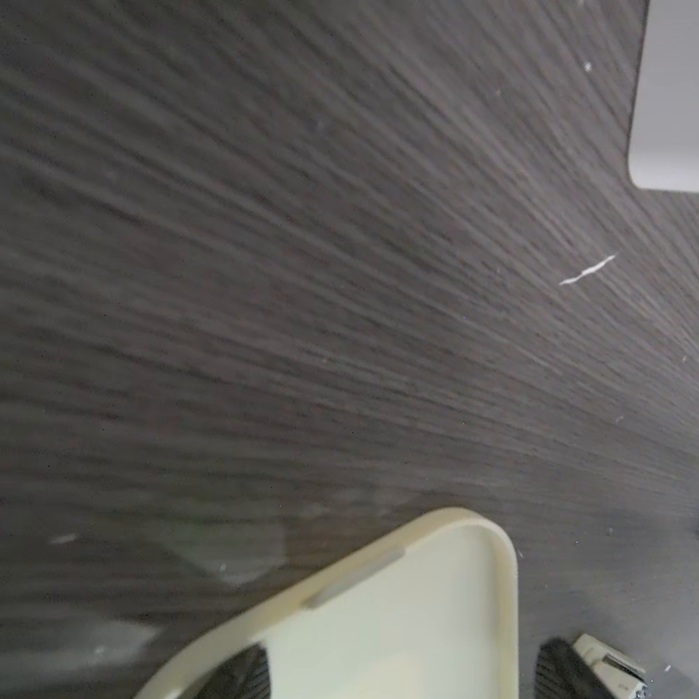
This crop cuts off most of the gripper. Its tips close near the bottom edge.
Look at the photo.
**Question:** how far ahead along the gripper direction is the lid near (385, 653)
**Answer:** about 16 millimetres

